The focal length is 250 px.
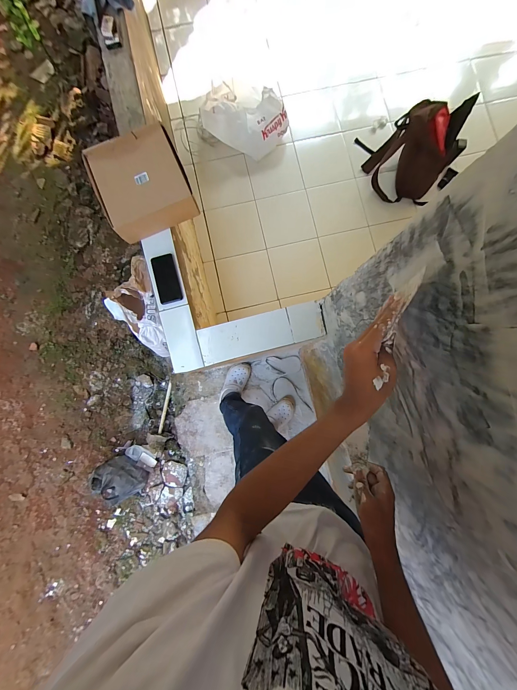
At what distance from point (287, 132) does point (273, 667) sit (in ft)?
6.475

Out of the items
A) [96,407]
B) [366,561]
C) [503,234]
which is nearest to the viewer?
[503,234]

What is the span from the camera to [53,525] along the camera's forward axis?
5.106 ft

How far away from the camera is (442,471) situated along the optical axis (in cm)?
40.8

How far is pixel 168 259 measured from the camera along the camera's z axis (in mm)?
857

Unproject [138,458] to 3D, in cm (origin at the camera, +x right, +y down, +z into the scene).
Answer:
(-70.4, 66.4, 148.0)

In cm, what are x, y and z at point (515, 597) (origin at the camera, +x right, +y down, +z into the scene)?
(32.7, 32.1, 32.1)

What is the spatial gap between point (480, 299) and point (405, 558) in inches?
27.59

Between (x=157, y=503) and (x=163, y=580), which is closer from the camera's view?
(x=163, y=580)

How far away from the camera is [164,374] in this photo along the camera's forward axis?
1505mm

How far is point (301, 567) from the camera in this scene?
1.066 feet

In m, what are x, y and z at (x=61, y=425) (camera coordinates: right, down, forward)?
(-1.218, 0.497, 1.560)

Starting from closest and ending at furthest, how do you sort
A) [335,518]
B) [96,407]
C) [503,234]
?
[503,234] → [335,518] → [96,407]

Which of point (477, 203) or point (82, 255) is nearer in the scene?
point (477, 203)

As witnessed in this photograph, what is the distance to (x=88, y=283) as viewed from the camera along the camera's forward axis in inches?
59.53

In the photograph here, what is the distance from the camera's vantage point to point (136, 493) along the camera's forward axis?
4.895 feet

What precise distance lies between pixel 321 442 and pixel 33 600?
7.674 feet

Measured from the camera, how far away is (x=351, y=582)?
14.56 inches

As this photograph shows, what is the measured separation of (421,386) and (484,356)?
0.446 ft

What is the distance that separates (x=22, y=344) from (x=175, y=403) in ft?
3.666

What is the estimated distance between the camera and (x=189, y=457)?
1.416 meters

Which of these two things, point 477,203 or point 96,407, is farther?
point 96,407

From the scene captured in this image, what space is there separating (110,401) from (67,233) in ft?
3.426
